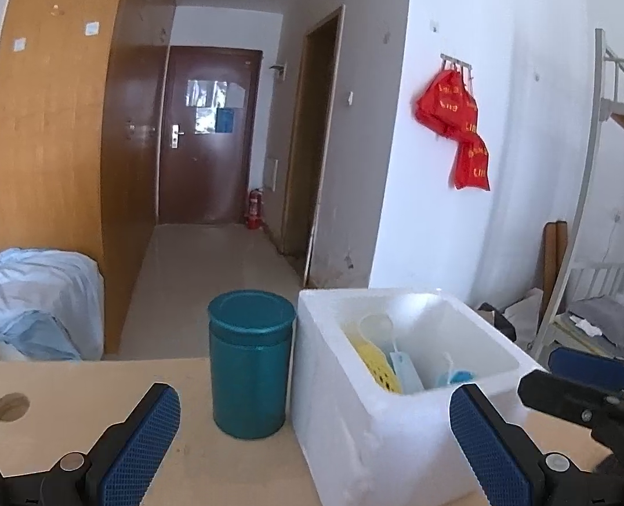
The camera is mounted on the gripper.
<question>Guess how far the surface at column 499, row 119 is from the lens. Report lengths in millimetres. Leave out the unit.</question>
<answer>1665</answer>
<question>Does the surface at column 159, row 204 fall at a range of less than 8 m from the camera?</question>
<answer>yep</answer>
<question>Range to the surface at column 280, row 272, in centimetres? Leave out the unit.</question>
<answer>278.8</answer>
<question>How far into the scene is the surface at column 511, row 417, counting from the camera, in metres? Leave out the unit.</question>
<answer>0.237</answer>
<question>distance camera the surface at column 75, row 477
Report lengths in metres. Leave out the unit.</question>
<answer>0.056</answer>
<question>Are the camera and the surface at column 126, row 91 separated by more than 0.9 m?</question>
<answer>yep</answer>
